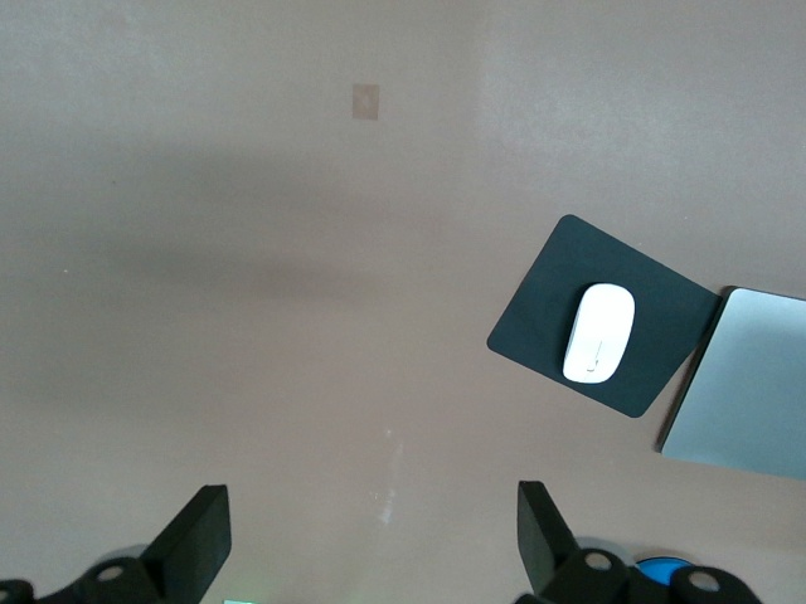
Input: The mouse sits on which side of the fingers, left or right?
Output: Right.
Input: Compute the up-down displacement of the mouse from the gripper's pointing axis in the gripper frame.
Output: Up: 2.7 centimeters.
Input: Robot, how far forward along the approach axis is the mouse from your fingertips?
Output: 33.2 centimeters.
